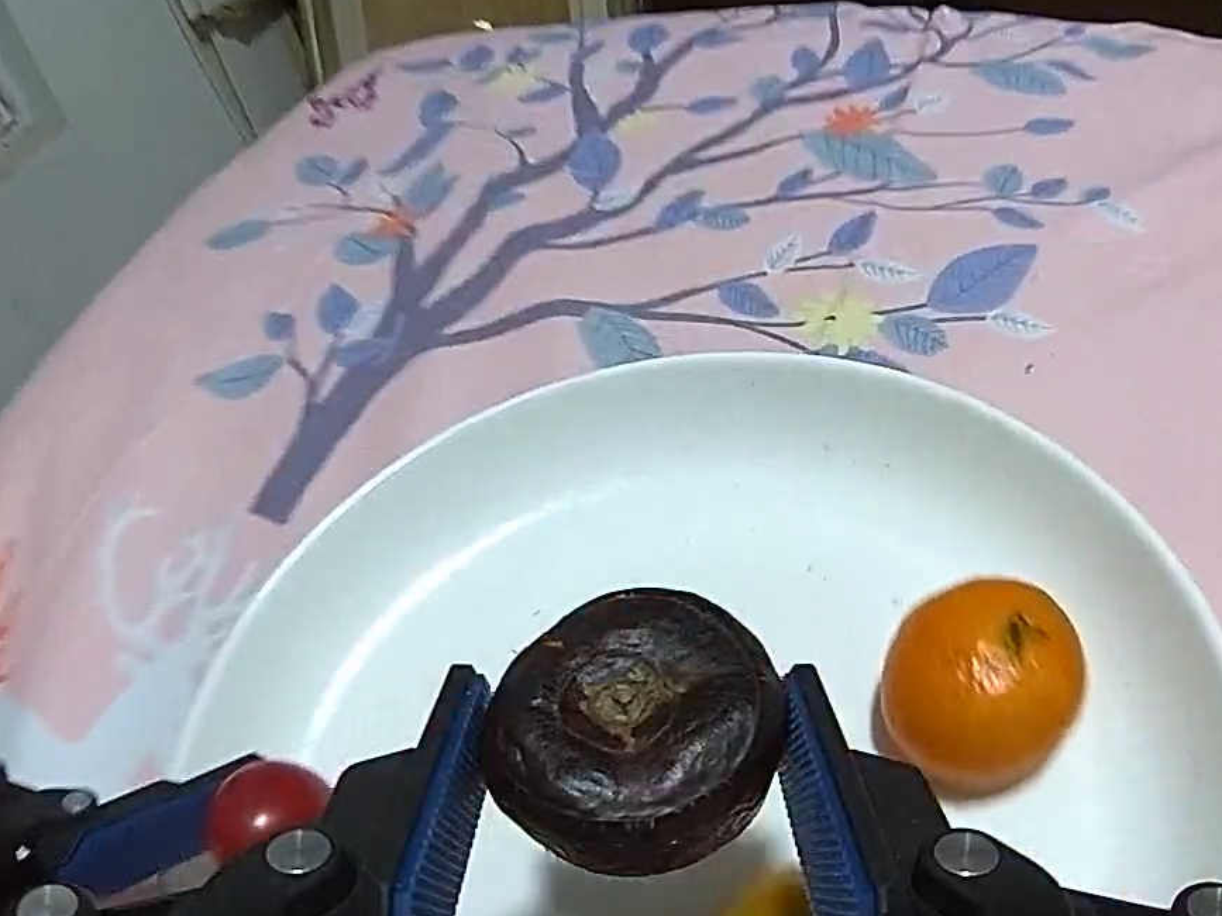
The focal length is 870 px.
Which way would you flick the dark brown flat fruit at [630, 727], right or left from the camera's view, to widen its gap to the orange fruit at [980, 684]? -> left
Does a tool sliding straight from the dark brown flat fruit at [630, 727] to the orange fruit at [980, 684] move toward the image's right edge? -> yes
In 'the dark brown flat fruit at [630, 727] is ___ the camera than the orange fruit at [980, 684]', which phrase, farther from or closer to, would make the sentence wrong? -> farther from
